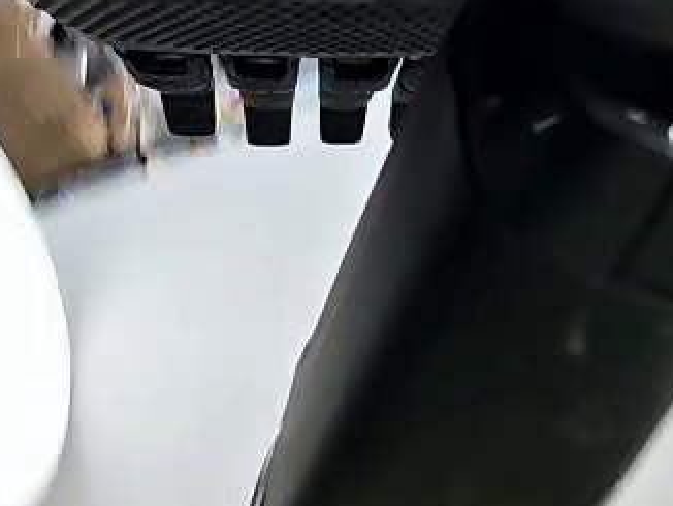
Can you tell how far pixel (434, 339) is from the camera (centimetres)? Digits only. 6
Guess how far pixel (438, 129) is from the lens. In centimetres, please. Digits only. 6
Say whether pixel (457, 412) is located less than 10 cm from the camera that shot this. Yes.
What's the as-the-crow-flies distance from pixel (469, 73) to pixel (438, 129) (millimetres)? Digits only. 6
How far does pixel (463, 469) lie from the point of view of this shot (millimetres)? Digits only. 70
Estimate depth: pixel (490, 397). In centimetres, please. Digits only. 6
